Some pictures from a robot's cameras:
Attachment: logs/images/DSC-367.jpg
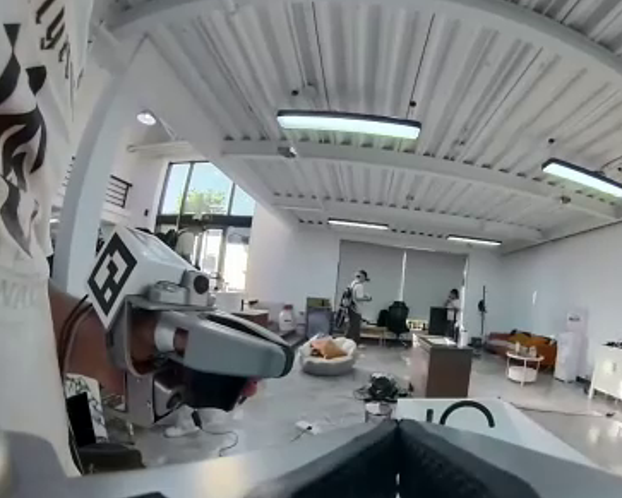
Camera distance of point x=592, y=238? 2.78 meters
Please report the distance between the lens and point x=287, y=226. 6.98 meters
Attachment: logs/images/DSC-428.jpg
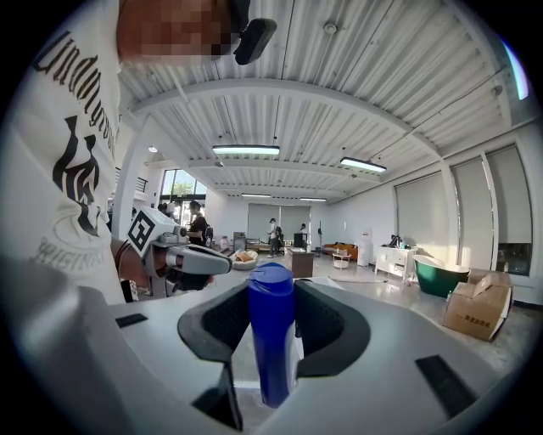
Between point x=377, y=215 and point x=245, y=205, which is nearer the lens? point x=377, y=215
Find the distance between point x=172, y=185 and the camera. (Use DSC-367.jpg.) 8.81 meters
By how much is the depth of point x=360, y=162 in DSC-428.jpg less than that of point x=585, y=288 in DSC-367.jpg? 0.59 meters
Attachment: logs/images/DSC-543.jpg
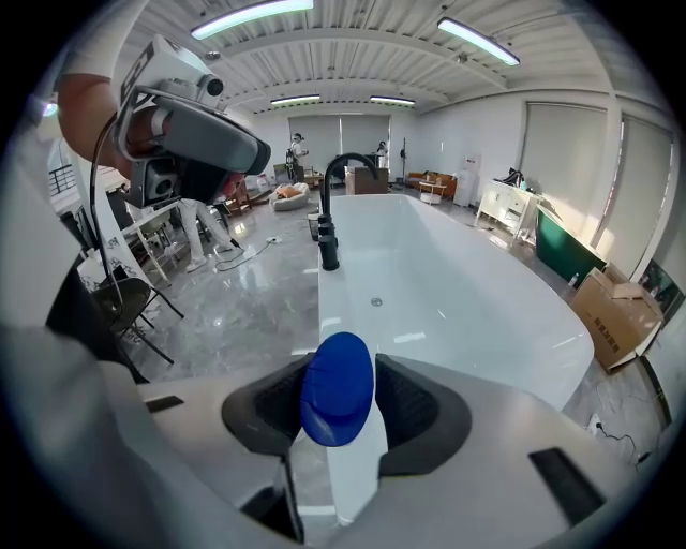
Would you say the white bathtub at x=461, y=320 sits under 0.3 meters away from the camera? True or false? false
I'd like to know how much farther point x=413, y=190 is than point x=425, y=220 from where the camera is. 3.64 meters
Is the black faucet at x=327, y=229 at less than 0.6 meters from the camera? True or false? true
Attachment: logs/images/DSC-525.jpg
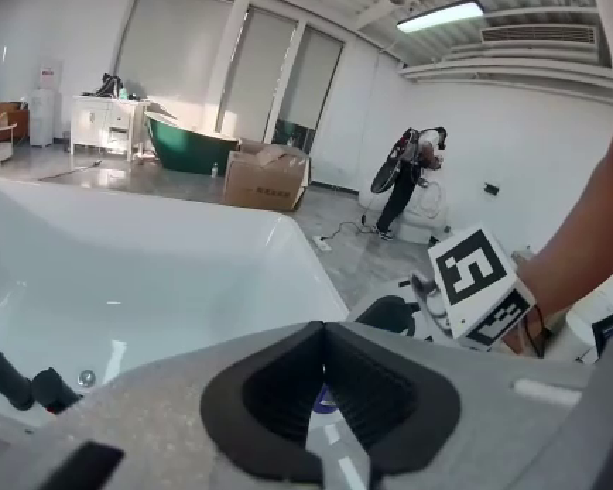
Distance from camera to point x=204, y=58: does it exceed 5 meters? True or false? false
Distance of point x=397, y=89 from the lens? 3.27 meters
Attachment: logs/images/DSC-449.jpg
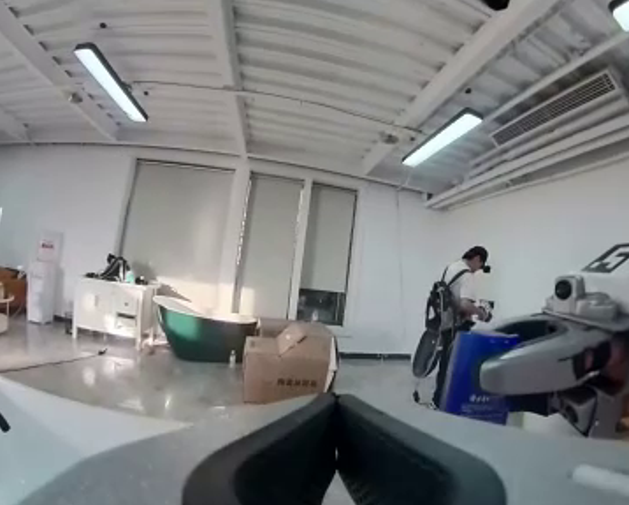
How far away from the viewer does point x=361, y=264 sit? 4.10 meters
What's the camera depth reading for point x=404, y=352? 4.04 meters
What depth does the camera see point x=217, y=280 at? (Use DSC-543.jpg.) 1.37 meters
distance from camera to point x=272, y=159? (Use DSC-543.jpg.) 4.62 meters
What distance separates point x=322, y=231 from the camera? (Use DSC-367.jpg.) 6.79 meters
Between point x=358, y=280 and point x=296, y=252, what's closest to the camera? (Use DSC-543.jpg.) point x=358, y=280
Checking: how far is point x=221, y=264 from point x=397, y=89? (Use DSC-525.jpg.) 4.46 meters
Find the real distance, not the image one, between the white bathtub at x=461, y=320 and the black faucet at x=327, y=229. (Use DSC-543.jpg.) 0.75 meters
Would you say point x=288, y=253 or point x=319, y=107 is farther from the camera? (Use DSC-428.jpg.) point x=288, y=253
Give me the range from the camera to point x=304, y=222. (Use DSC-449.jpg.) 4.08 meters
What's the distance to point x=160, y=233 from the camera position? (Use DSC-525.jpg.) 0.74 meters
